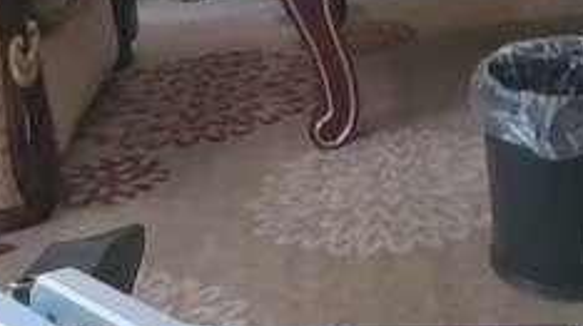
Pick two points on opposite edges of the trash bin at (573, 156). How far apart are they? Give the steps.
Physical span ~ 33.6 cm
Edges: (573, 38), (573, 297)
Apparent span = 297 - 38 = 259 px
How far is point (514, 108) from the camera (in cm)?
114.3
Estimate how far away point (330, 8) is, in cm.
168.1
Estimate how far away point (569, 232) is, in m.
1.165
